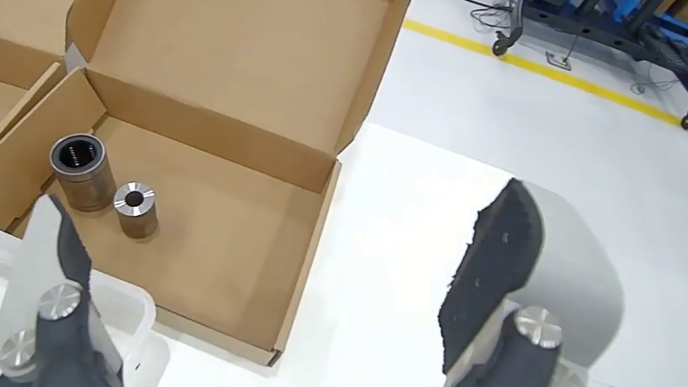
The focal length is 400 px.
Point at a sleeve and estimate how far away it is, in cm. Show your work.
Pixel: (80, 170)
Edges: (69, 135), (99, 211)
Size in pixels = sqrt((99 - 69)^2 + (211 - 135)^2) = 82 px
Physical size: about 8.4 cm
Distance from the camera = focal length * physical size / size in pixels = 400 * 8.4 / 82 = 41.0 cm
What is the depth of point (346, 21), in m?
0.439
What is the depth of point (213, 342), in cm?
35.8
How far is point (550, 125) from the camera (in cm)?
155.6
